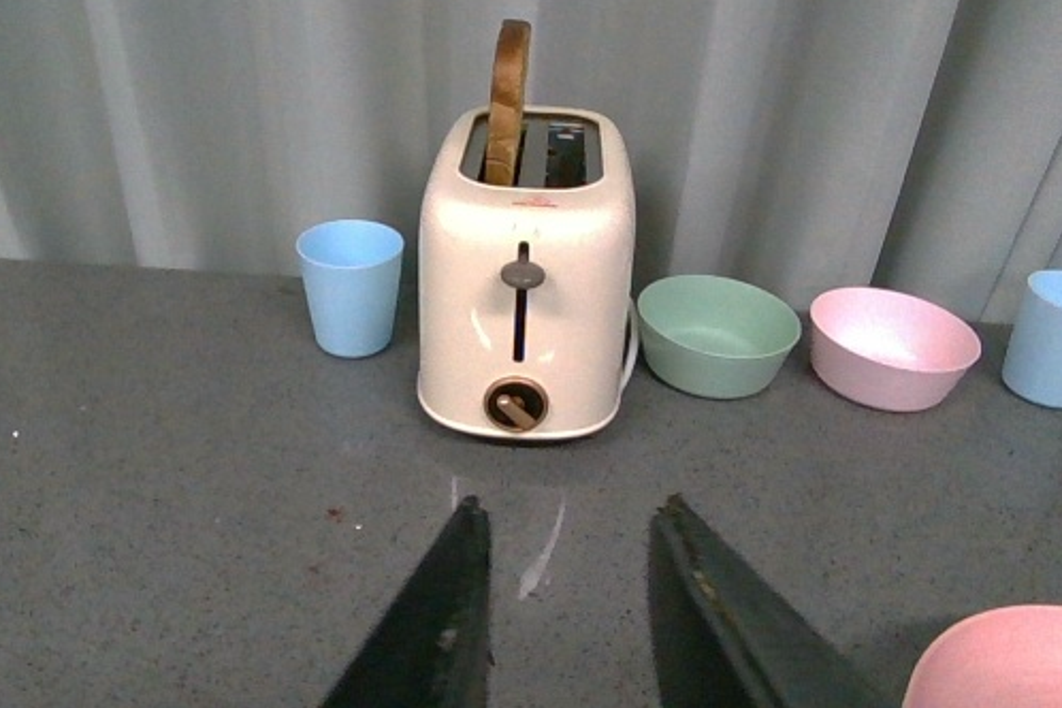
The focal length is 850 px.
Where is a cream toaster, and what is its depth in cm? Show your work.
Location: (525, 261)
Edge pixels: (419, 269), (630, 269)
Size in the image = 630 - 419 = 211 px
Actual size ≈ 12.4 cm
Distance from the camera = focal length · actual size / size in the image = 850 · 12.4 / 211 = 50.0 cm
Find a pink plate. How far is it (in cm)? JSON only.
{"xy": [1043, 696], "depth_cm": 40.7}
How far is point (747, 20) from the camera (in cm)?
61.6
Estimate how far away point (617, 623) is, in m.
0.44
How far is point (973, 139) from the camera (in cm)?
65.1
